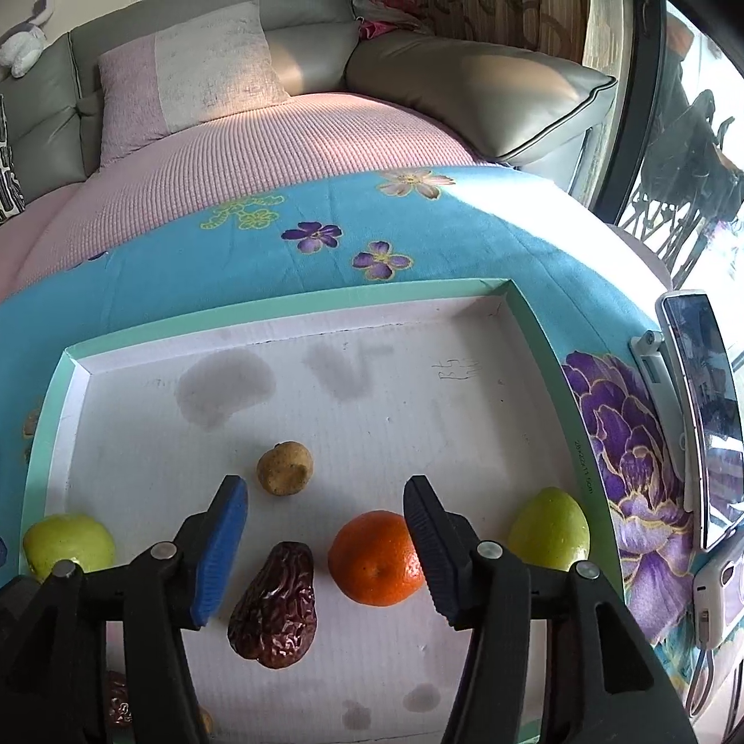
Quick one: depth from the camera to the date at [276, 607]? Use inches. 4.4 in
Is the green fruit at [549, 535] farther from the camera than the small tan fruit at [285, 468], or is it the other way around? the small tan fruit
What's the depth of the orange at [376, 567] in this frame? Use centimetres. 11.3 cm
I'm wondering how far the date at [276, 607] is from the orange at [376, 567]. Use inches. 1.6 in
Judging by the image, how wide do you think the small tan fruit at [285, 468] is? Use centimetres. 2.7 cm
